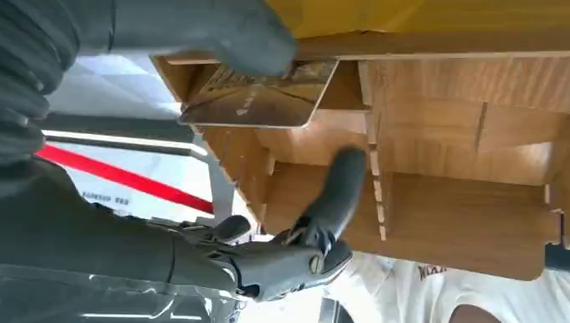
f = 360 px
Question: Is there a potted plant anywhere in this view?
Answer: No, there is no potted plant in view.

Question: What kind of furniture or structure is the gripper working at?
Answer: A wooden unit with compartments

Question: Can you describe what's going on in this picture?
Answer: Dark robotic fingers reach in from the left toward a brown wooden structure divided into compartments. A shiny, flat card-like piece with rounded corners is near the upper finger, and the lower finger is blurred. A red strip crosses a pale area on the left, and white fabric shows at the bottom right.

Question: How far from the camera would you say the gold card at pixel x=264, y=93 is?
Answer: Approximately 137 millimeters.

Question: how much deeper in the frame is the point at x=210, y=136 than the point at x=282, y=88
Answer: The gap is 86 millimeters.

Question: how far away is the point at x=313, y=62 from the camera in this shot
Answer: Somewhere near 143 millimeters.

